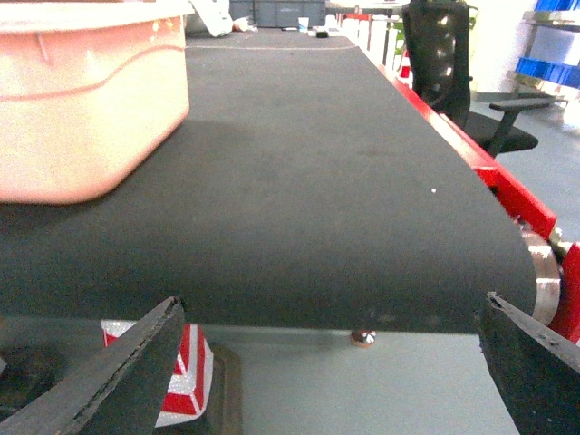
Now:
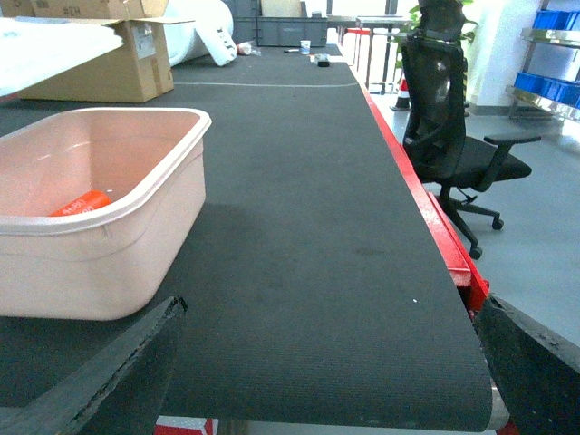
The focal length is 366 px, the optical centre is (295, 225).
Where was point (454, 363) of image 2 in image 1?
[487, 243]
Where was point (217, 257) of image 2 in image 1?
[198, 158]
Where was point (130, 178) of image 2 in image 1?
hidden
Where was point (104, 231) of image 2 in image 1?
[39, 47]
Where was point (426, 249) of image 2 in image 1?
[442, 152]
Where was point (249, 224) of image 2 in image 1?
[238, 135]
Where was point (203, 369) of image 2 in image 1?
[173, 251]
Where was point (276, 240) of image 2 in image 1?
[269, 146]
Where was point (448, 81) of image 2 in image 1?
[453, 38]
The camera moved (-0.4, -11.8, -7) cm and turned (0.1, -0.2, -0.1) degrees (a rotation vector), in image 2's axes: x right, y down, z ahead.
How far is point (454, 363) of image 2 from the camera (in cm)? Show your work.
In image 1: (487, 243)
Lens distortion: small
With the camera's turn undone = (487, 243) rotated by (-0.1, 0.2, 0.1) degrees = (489, 244)
Parallax in y = 244 - 363 = -119 px
Pixels from centre = 244 - 225 = 19 px
Depth = (focal length × move down - pixels from centre × move ahead) / parallax = (366 × (-11.8) - 19 × (-7)) / (-119) = (-4318.8 - (-133)) / (-119) = -4185.8 / (-119) = 35.2 cm
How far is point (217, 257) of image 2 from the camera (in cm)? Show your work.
In image 1: (198, 158)
Lens distortion: small
With the camera's turn undone = (198, 158) rotated by (-0.1, 0.2, 0.1) degrees = (200, 159)
Parallax in y = 159 - 257 = -98 px
Pixels from centre = 159 - 225 = -66 px
Depth = (focal length × move down - pixels from centre × move ahead) / parallax = (366 × (-11.8) - (-66) × (-7)) / (-98) = (-4318.8 - 462) / (-98) = -4780.8 / (-98) = 48.8 cm
